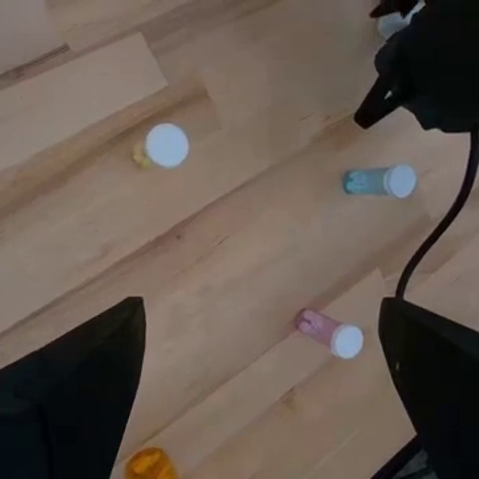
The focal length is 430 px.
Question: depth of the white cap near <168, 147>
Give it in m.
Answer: 0.262

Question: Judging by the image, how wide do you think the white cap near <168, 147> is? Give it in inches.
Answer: 1.0

